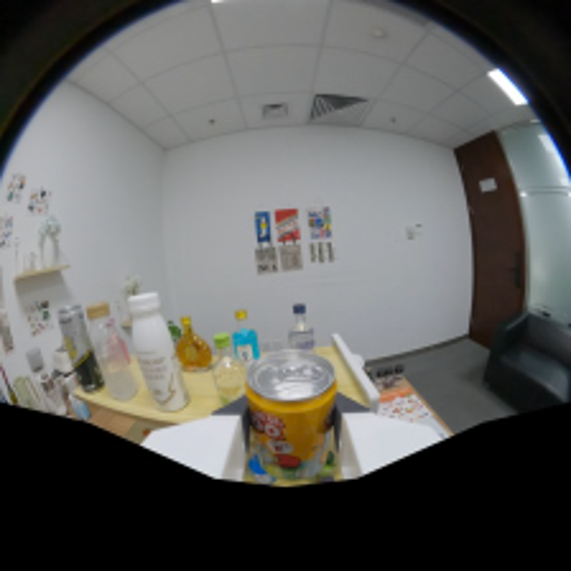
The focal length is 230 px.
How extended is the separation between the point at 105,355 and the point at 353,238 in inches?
81.45

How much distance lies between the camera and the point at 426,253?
2.04 metres

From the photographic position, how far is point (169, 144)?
1.72 m

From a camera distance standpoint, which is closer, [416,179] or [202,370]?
[202,370]

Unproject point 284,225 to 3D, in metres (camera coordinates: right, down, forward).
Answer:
(-0.013, -0.559, 1.975)

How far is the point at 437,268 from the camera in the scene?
2065 millimetres

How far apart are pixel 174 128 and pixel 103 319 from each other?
2.13 meters

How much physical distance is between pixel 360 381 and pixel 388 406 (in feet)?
1.70

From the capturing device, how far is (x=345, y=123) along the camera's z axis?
1.77 metres

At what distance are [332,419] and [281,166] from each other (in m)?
2.16

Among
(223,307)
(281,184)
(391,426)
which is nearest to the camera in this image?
(391,426)

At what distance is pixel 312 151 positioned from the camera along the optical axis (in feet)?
6.16

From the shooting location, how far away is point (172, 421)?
202mm

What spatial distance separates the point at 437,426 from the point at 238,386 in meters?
0.58

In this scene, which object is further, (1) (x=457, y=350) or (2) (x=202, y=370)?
(1) (x=457, y=350)

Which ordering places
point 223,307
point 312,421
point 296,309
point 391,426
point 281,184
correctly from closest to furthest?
point 391,426 → point 312,421 → point 296,309 → point 281,184 → point 223,307

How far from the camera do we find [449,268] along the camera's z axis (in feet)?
6.79

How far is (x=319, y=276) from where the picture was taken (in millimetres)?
2045

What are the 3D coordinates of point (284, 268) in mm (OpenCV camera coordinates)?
(-13, -165, 2028)

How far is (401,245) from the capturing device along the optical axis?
6.635 ft

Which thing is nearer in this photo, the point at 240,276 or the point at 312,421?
the point at 312,421

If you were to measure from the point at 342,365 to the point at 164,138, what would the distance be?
7.938ft

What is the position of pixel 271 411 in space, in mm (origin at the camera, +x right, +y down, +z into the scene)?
(-7, 60, 95)
